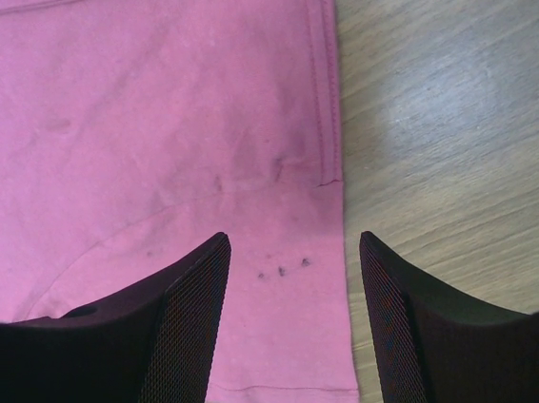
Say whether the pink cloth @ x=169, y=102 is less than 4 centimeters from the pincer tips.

No.

